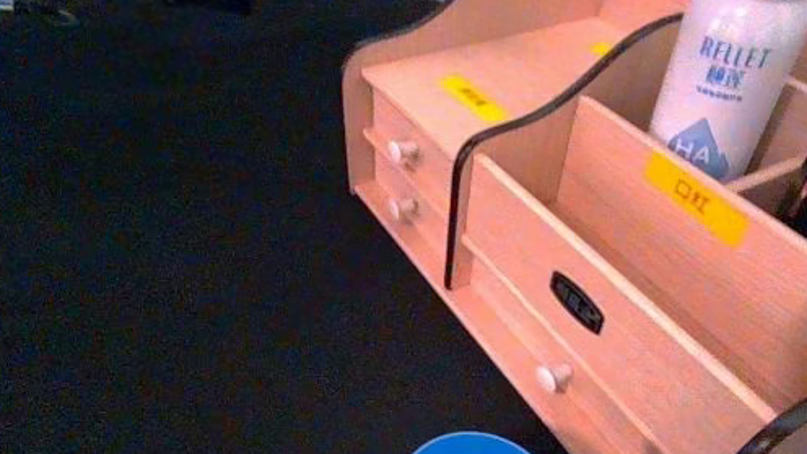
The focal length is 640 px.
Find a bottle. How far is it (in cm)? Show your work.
Position in the image: (745, 23)
Edge pixels: (691, 3), (800, 52)
Size in pixels = √((800 - 691)² + (52 - 3)²) = 120 px
Actual size ≈ 4.3 cm
Depth = focal length · actual size / size in pixels = 640 · 4.3 / 120 = 22.9 cm
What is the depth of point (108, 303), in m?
0.334
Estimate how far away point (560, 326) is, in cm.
26.4
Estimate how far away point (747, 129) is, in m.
0.252
